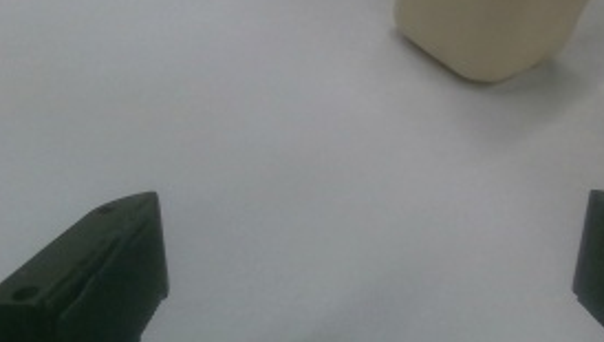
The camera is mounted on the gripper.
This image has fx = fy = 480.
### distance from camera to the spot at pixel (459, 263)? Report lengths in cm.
17.1 centimeters.

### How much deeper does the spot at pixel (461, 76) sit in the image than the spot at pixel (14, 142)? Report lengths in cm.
4.9 centimeters.

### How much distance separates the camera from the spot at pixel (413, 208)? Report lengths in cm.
18.8 centimeters.

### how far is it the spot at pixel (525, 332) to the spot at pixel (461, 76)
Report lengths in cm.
13.9 centimeters.

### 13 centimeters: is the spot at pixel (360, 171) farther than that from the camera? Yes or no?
Yes.

